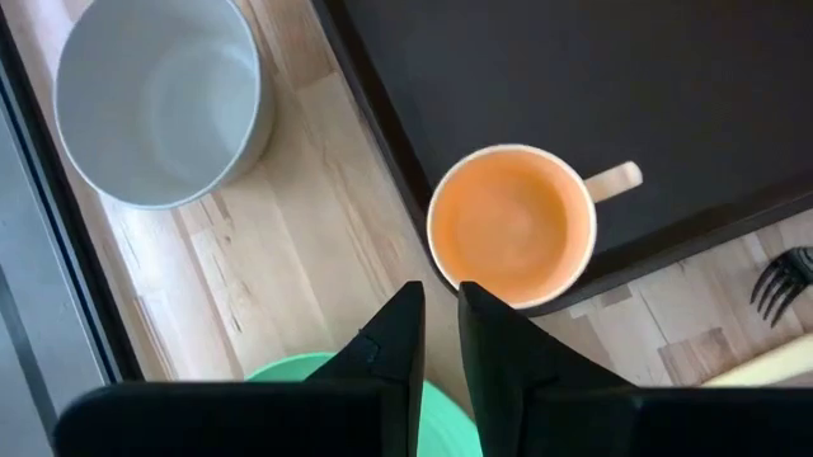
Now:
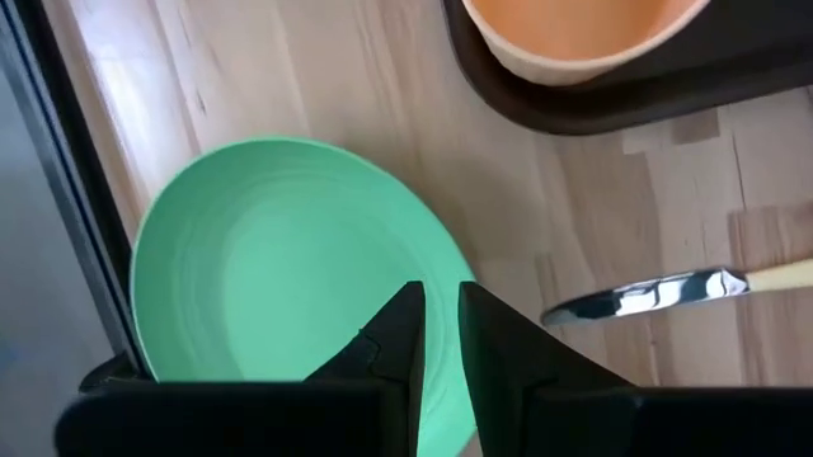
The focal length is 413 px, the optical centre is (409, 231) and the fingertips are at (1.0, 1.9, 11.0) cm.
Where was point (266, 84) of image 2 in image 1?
[290, 305]
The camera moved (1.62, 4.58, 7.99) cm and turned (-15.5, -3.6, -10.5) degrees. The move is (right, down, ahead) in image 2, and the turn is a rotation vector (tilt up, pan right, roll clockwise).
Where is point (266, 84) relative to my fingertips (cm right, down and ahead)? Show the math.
In image 1: (290, 305)
Lens distortion: small
Corrected for the turn = (290, 305) rotated by (15.5, 3.6, 10.5) degrees = (317, 173)
Disparity in y = 173 - 84 = 89 px
Pixels from centre = 173 - 231 = -58 px
Depth = (focal length * move down - pixels from centre * move ahead) / disparity = (413 * 4.58 - (-58) * 7.99) / 89 = (1891.54 - (-463.42)) / 89 = 2354.96 / 89 = 26.5 cm
Right of the camera = (x - centre x) * depth / focal length = (266 - 409) * 26.5 / 413 = -9.2 cm
Down from the camera = (y - centre y) * depth / focal length = (84 - 231) * 26.5 / 413 = -9.4 cm
From the fingertips = (right, down, depth) - fingertips = (-9.2, -9.4, 26.5) - (1.0, 1.9, 11.0) = (-10.2, -11.3, 15.5) cm
Between the fingers? no
